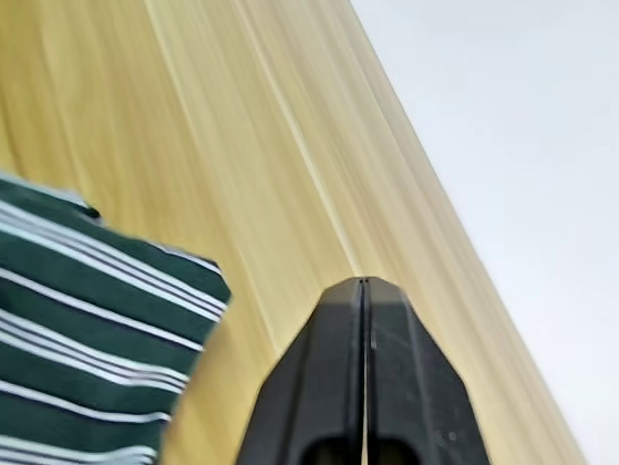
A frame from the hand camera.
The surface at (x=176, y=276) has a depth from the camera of 198 millimeters.
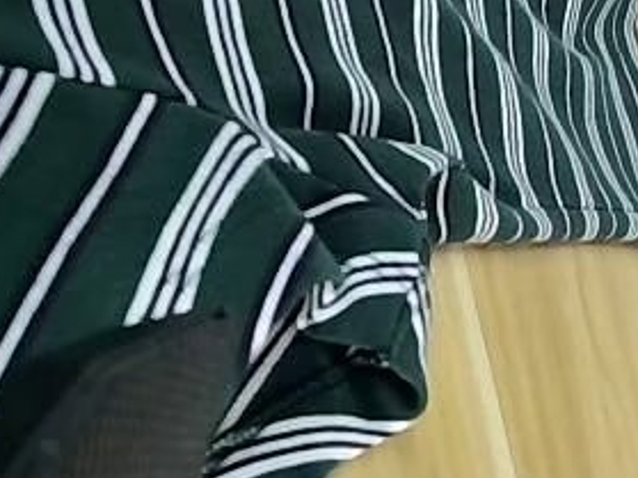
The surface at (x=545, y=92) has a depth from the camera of 277 millimeters.
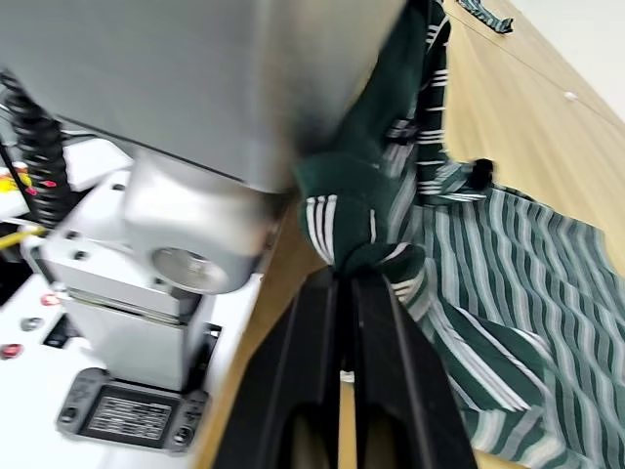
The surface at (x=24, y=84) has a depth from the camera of 113 millimeters.
